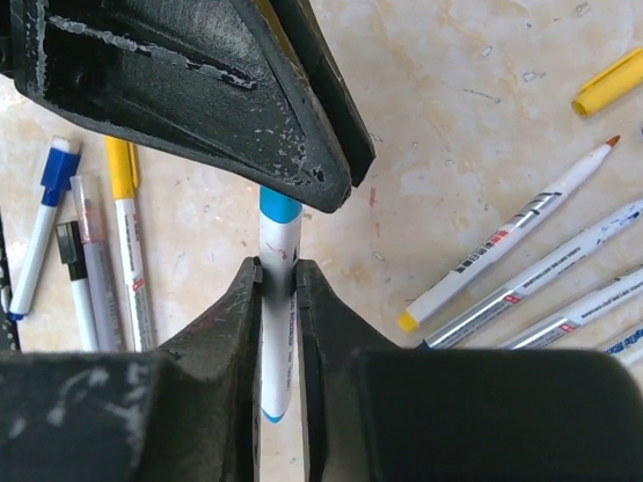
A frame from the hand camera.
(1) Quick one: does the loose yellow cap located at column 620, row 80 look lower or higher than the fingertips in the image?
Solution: higher
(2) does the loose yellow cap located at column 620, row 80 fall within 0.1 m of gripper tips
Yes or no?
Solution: no
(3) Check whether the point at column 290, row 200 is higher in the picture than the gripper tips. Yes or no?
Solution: yes
